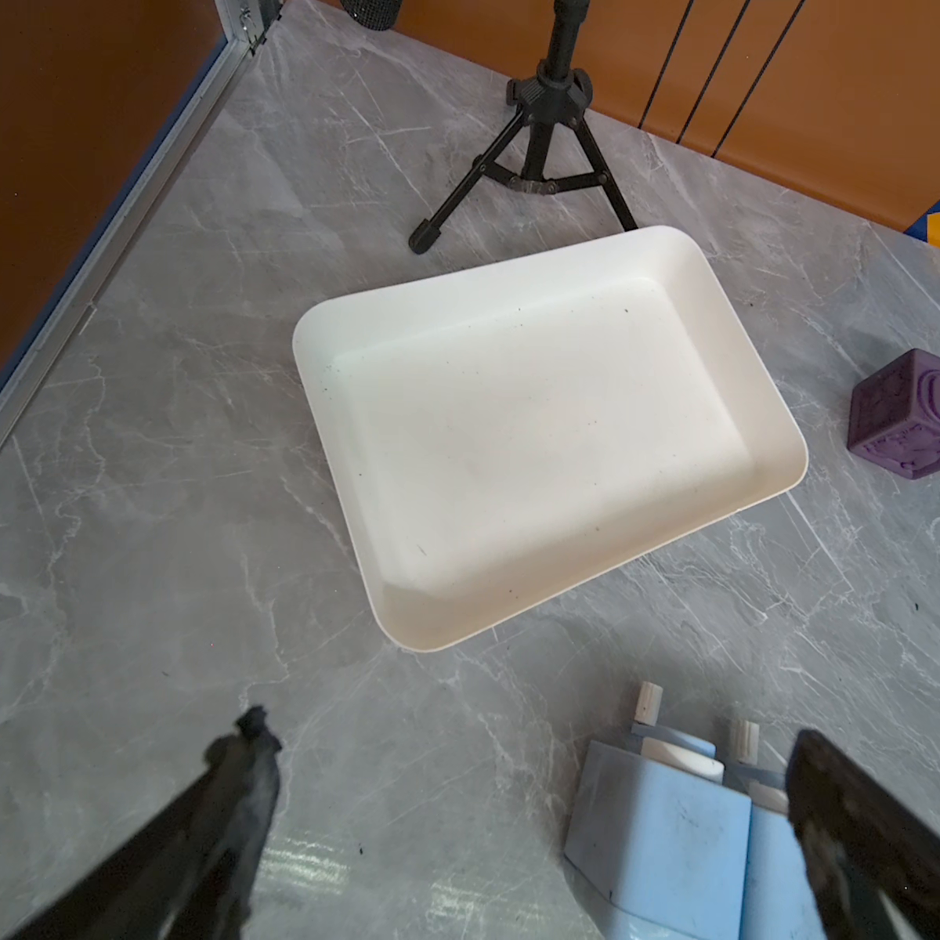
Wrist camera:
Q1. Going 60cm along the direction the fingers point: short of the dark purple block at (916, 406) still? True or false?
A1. false

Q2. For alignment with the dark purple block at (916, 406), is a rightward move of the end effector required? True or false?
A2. true

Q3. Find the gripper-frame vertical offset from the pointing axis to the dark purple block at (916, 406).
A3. 1.4in down

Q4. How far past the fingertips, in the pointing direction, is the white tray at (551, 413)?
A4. 10.2in

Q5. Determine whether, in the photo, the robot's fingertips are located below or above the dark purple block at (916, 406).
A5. below

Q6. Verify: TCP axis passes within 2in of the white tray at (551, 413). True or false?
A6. true

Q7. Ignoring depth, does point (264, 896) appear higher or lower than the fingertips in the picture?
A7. lower

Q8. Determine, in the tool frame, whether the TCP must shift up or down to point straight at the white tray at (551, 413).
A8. down

